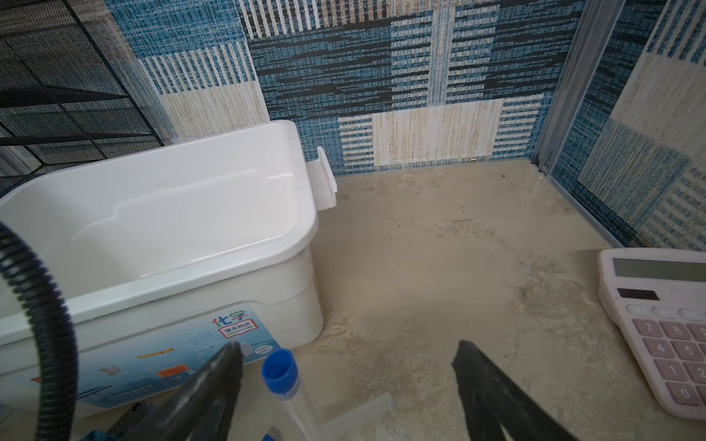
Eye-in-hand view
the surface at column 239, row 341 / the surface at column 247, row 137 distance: 231mm.
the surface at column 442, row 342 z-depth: 273mm.
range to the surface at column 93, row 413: 254mm.
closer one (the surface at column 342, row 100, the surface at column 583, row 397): The surface at column 583, row 397.
